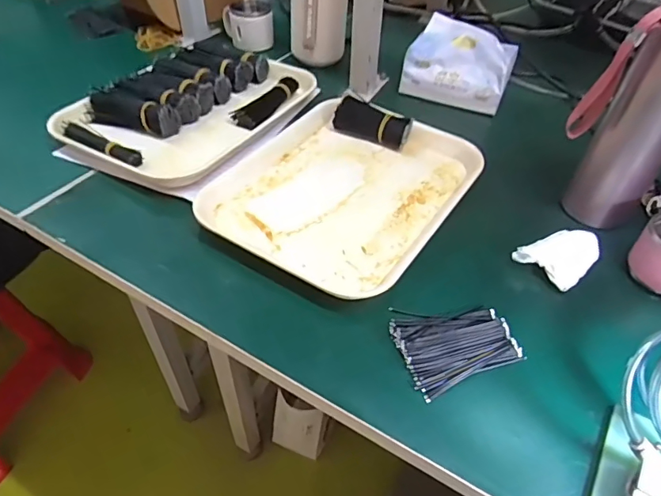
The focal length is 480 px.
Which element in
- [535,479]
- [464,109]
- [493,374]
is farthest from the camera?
[464,109]

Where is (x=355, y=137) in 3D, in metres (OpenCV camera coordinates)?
(0.032, -0.138, 0.635)

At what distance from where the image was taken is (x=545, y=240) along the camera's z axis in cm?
48.9

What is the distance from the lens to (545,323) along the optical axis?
1.463 feet

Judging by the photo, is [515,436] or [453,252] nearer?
[515,436]

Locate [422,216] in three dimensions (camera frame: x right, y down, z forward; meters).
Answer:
(0.101, -0.032, 0.535)

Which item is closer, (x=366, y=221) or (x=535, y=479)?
(x=535, y=479)

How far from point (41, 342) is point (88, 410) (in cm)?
19.5

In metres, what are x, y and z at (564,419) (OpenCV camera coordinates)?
(0.189, 0.139, 0.375)

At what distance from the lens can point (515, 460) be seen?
350mm

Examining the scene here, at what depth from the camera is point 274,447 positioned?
1082mm

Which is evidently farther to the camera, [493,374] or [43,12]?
[43,12]

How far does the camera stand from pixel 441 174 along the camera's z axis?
1.946ft

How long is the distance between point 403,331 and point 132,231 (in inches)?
11.82

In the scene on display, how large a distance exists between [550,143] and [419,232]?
0.272m

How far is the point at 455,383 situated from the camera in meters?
0.390

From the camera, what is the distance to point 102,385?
1140mm

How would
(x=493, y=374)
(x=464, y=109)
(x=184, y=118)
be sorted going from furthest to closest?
1. (x=464, y=109)
2. (x=184, y=118)
3. (x=493, y=374)

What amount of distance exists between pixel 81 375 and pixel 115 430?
0.157 m

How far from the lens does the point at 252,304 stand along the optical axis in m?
0.442

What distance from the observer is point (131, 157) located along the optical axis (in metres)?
0.551

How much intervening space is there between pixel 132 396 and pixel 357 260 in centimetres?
90.1

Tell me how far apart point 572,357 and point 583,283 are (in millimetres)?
92
